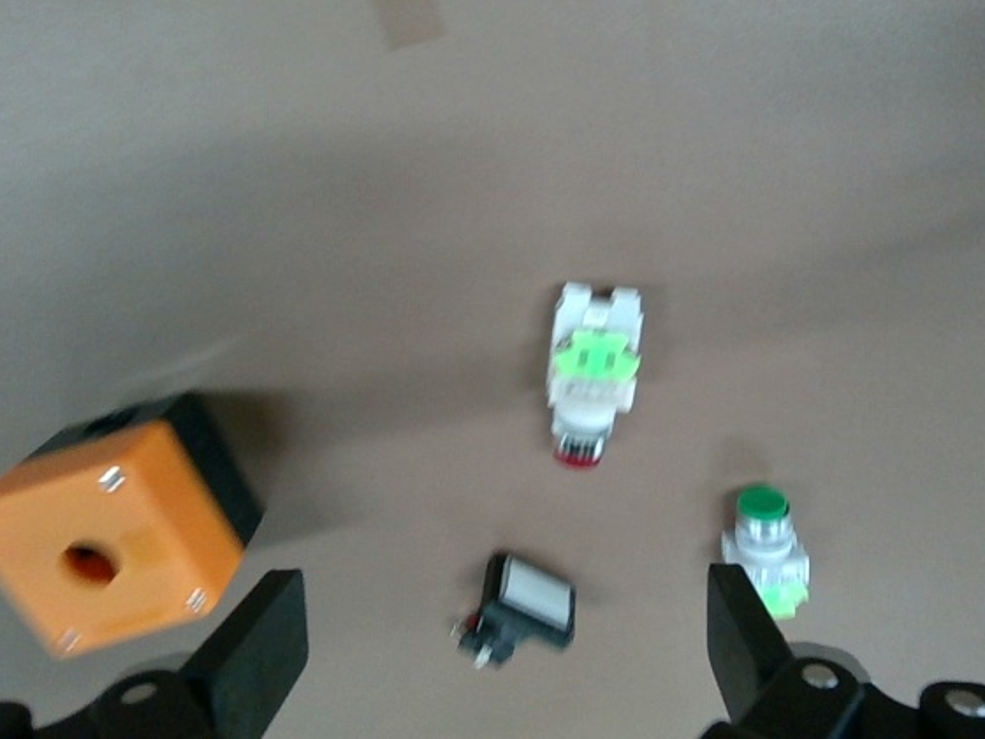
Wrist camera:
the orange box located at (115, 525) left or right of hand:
left
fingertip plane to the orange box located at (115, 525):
97 millimetres
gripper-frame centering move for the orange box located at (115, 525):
left by 161 millimetres / down by 25 millimetres
